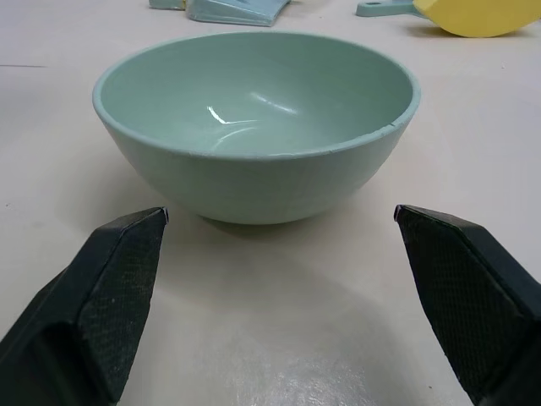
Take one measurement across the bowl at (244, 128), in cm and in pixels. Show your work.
Real size ≈ 9.8 cm
Edge pixels: (106, 128), (405, 128)
Size in pixels = 405 − 106 = 299 px
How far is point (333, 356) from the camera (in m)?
0.11
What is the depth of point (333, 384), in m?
0.10
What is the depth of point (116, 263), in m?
0.07
